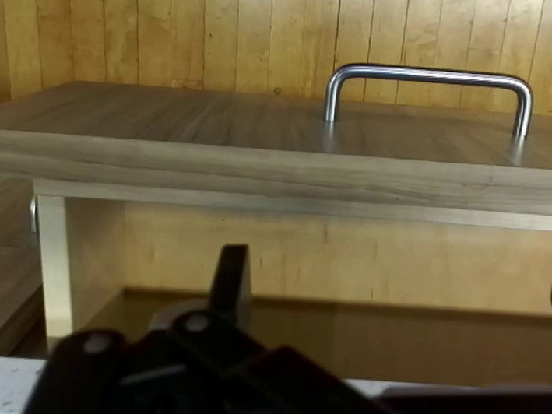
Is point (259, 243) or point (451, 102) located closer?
point (259, 243)

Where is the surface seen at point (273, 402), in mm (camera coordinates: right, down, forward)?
(0, 29, 85)

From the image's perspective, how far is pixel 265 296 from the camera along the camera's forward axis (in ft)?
1.220

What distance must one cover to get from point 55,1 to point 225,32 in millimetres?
295

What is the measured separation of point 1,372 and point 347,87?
0.856m

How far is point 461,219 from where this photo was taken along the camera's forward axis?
0.237 meters

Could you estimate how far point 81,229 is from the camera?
11.19 inches

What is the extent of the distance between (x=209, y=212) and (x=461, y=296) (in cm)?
17.1

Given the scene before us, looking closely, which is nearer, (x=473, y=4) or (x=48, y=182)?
(x=48, y=182)

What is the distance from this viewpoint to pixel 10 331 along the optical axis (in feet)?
1.058

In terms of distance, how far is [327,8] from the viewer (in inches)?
38.34

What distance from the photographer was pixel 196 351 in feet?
0.339

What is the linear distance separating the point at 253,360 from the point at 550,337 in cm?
33.3

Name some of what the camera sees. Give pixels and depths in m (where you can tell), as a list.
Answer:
- metal bar handle (430,75)
- plank floor (181,12): 0.986 m

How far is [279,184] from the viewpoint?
233mm

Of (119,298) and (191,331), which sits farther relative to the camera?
(119,298)

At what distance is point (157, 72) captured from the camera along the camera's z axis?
101.9 cm

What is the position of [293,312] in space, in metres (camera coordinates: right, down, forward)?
(0.011, 0.069, 0.375)
